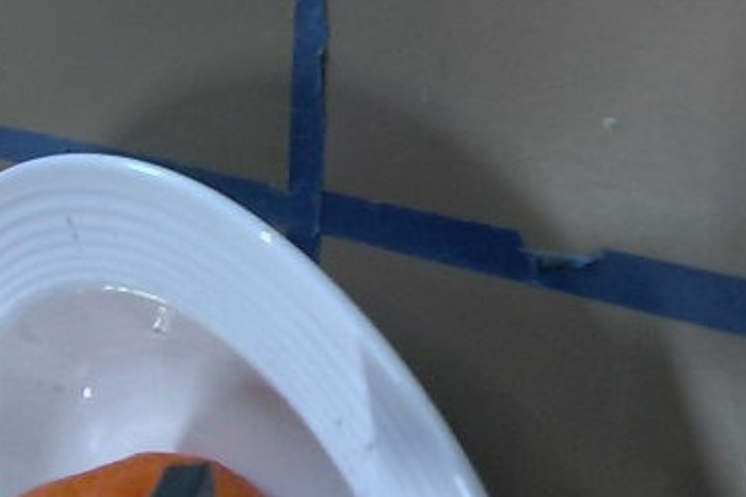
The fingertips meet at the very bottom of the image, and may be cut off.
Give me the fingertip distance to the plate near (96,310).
I estimate 0.102 metres.
